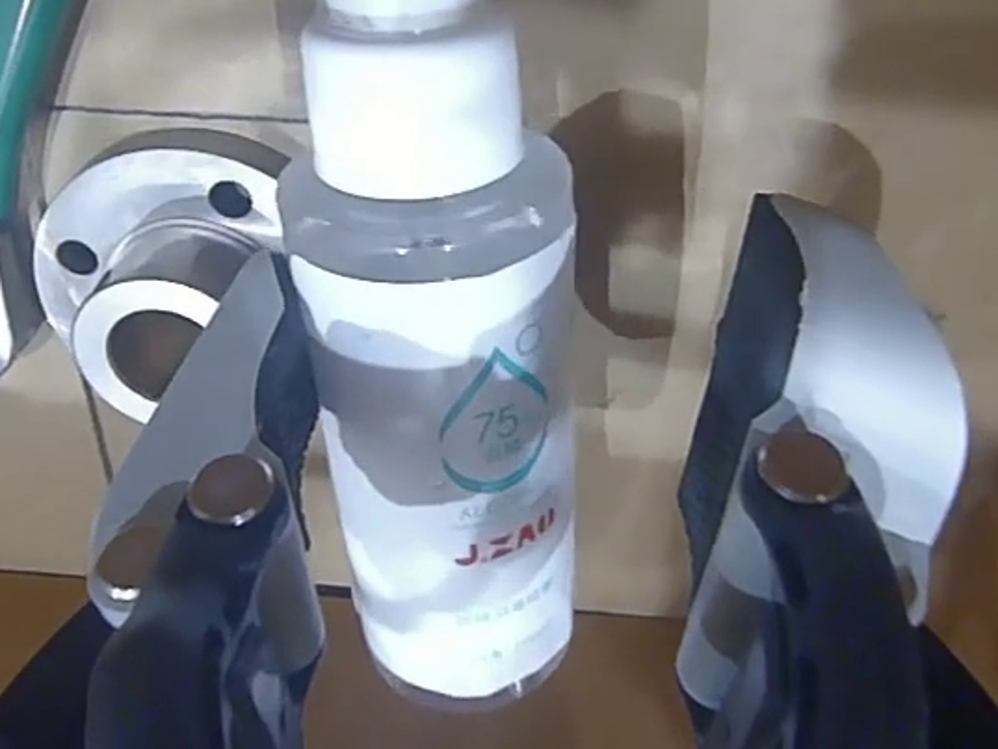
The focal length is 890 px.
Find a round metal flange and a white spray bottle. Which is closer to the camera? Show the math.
Round metal flange: pixel (134, 255), depth: about 13.8 cm
White spray bottle: pixel (432, 214), depth: about 10.7 cm
Compare the depths: 10.7 < 13.8
Closer to the camera: white spray bottle
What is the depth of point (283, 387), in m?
0.111
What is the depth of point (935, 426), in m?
0.099
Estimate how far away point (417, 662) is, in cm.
13.9
